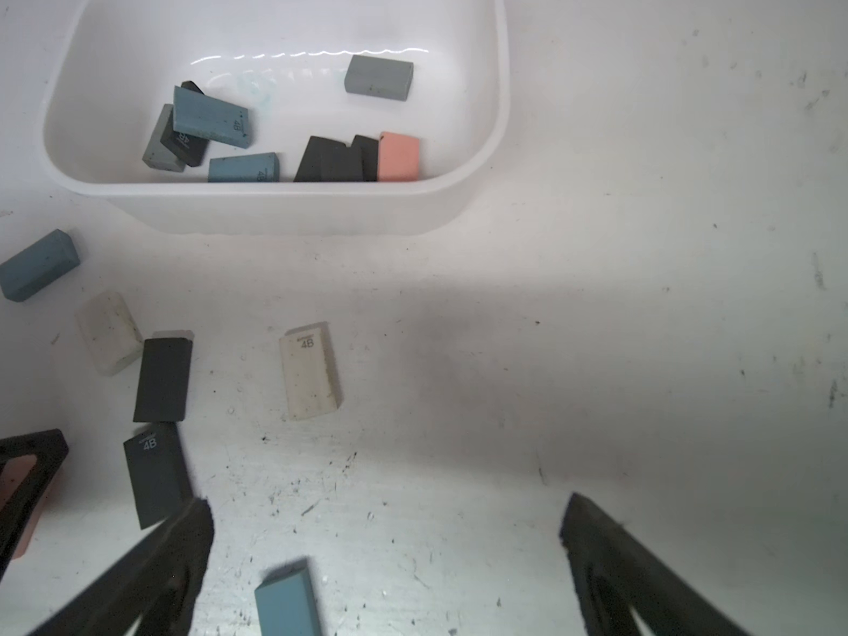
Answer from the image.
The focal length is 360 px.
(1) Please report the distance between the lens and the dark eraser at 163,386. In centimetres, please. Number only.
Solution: 20.6
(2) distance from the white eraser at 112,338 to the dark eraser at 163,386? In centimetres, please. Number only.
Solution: 4.5
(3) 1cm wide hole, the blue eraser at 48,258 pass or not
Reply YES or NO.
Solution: NO.
